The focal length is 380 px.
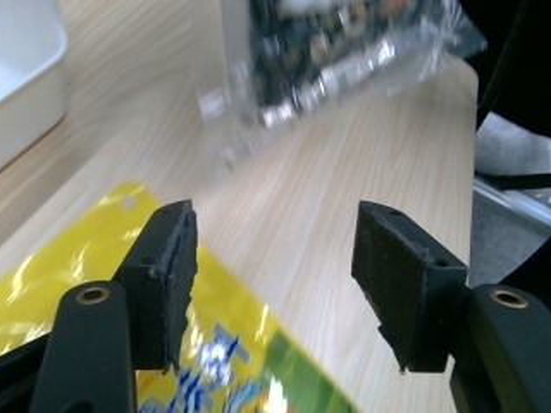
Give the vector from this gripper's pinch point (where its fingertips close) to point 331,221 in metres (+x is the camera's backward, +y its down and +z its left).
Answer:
(-0.125, 0.002, -0.035)

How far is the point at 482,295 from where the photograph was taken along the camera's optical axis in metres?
0.070

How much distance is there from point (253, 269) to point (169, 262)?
0.130 meters

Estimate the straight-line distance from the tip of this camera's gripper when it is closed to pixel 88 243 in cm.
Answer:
10.0

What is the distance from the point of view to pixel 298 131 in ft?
0.897

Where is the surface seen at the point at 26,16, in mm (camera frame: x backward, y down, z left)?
(-185, -101, 131)

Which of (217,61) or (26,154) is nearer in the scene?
(26,154)

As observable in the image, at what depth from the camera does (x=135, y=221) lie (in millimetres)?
174

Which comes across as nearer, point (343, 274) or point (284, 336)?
point (284, 336)

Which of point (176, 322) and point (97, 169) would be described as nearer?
point (176, 322)

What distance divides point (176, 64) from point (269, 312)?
0.628 feet

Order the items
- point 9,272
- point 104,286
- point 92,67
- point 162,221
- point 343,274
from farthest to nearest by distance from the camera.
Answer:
point 92,67
point 343,274
point 9,272
point 162,221
point 104,286

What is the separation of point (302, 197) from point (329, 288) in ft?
0.200

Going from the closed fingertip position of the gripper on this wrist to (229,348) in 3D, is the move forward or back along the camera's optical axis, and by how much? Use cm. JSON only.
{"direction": "forward", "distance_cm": 4.4}

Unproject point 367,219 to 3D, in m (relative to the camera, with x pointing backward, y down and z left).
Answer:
(-0.099, 0.003, -0.023)

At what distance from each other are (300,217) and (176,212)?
14.4 cm

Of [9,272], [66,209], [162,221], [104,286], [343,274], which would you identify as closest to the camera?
[104,286]

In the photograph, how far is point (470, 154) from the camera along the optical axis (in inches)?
12.75

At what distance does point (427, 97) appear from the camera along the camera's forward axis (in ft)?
1.153

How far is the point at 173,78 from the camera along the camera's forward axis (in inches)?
10.34

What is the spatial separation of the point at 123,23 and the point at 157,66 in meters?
0.054

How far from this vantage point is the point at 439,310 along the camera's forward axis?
75 millimetres

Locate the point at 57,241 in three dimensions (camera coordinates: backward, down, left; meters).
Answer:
(-0.162, 0.016, 0.099)

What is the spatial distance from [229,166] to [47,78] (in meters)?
0.110

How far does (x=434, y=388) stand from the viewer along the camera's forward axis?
20.1cm

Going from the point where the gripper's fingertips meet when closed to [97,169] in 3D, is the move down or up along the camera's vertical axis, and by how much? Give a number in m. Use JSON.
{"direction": "up", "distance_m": 0.029}

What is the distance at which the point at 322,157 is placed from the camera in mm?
267
